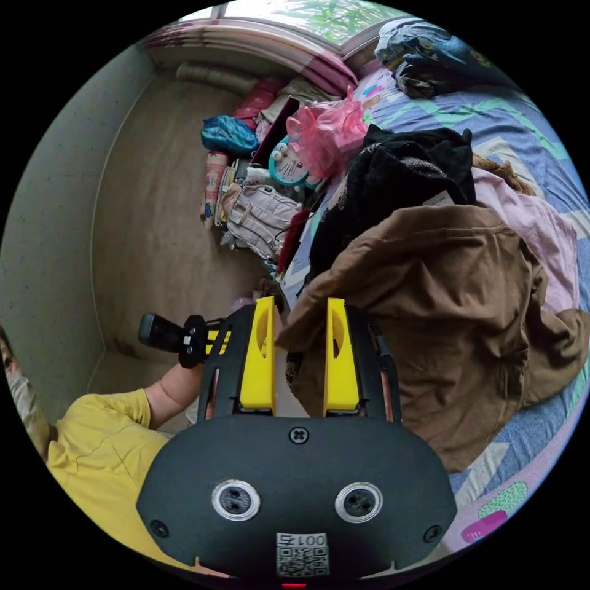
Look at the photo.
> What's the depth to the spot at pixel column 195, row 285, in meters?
2.245 m.
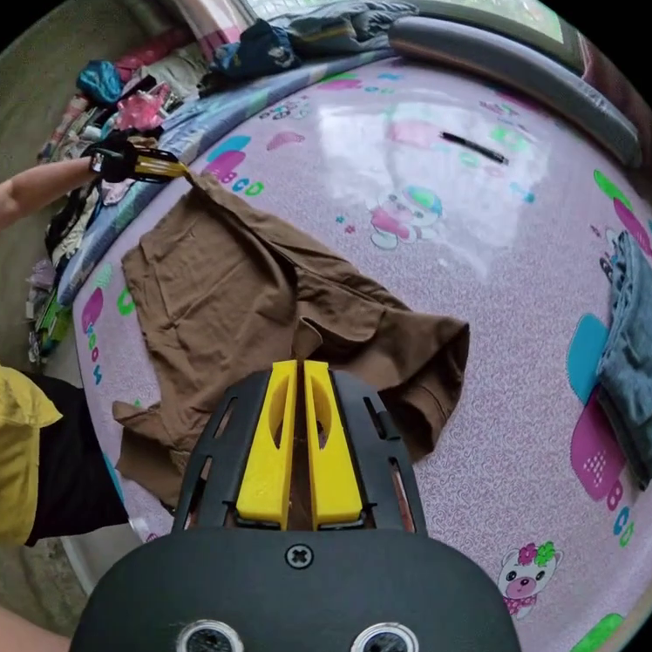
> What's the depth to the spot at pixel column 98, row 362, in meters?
0.472 m.
